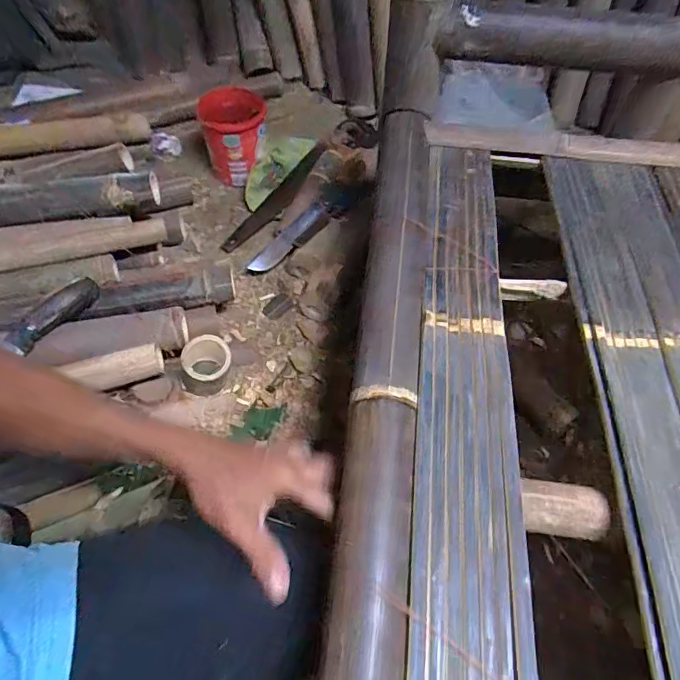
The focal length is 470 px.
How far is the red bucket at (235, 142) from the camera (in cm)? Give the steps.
Edge pixels: (231, 84), (231, 186)
Physical span ≈ 22.5 cm
Apparent span = 186 - 84 = 102 px
Distance from the camera = focal length · physical span / apparent span = 470 · 22.5 / 102 = 103.7 cm
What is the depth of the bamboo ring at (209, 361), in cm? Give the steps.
Edge pixels: (205, 334), (205, 396)
Physical span ≈ 10.5 cm
Apparent span = 396 - 334 = 62 px
Distance from the camera = focal length · physical span / apparent span = 470 · 10.5 / 62 = 79.6 cm
